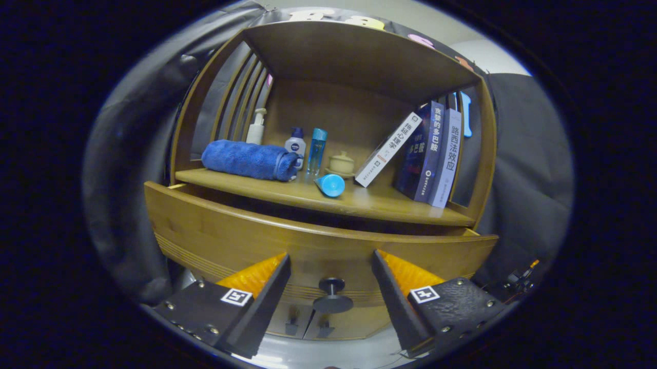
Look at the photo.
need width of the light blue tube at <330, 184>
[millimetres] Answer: 34 millimetres
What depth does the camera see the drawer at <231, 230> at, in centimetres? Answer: 13.6 centimetres
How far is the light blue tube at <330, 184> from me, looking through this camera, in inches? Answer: 8.4 inches
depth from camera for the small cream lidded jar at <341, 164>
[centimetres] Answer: 42.1 centimetres
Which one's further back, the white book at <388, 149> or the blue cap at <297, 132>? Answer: the blue cap
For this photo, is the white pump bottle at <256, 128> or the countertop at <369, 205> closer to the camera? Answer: the countertop
